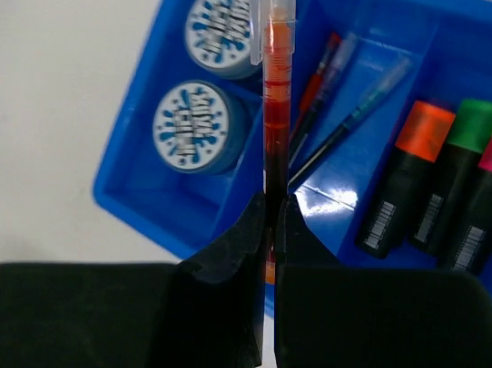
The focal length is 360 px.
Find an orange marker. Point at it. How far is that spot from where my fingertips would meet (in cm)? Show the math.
Where the fingertips would meet: pixel (275, 201), depth ≈ 14.9 cm
Orange marker: pixel (391, 217), depth ≈ 23.0 cm
Forward = object depth − fingertip depth = 23.0 − 14.9 = 8.1 cm
Right of the fingertips ≈ 7.2 cm
Down from the fingertips ≈ 2.0 cm
Total distance = √(forward² + right² + down²) = √(8.1² + 7.2² + 2.0²) = 11.0 cm
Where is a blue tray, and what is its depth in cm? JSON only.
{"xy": [474, 47], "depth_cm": 20.6}
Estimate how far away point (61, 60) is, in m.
0.390
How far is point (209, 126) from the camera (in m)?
0.232
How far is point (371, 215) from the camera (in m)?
0.235
